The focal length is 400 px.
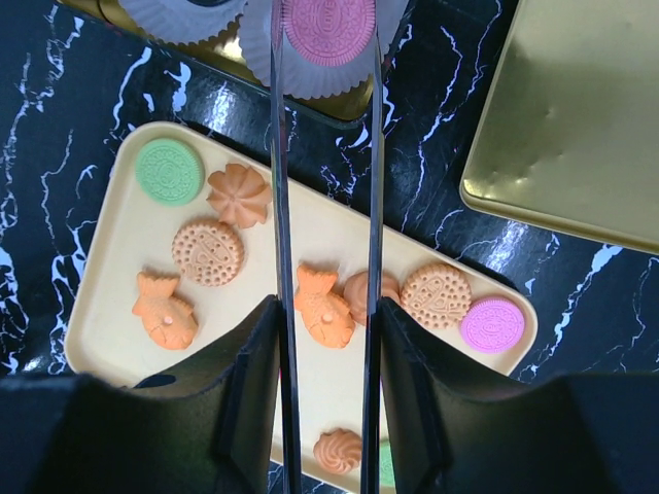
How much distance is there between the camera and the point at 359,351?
1.001ft

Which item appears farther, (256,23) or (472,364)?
(256,23)

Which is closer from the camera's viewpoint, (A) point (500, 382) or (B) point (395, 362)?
(A) point (500, 382)

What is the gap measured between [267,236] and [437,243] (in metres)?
0.117

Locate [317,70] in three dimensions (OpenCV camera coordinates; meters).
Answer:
(-0.009, -0.096, 0.213)

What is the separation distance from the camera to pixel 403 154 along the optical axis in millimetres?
258

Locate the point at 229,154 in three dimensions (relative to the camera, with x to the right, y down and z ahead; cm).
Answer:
(-6.7, -6.2, 25.9)

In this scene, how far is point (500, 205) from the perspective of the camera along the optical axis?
0.865 ft

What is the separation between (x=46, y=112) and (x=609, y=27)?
347 millimetres

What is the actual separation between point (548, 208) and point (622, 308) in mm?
98

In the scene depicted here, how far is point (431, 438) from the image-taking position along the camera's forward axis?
6.7 cm

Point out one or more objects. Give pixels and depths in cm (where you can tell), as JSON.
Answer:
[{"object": "gold tin lid", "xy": [577, 114], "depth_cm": 24.4}, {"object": "pink cookie", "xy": [330, 25]}, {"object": "liner", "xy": [310, 77], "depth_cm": 21.3}]

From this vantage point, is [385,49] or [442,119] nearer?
[385,49]

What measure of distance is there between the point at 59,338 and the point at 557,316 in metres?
0.384

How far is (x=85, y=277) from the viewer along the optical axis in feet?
0.933

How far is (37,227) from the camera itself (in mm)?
288

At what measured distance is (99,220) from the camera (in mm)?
268

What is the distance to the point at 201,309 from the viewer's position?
300mm
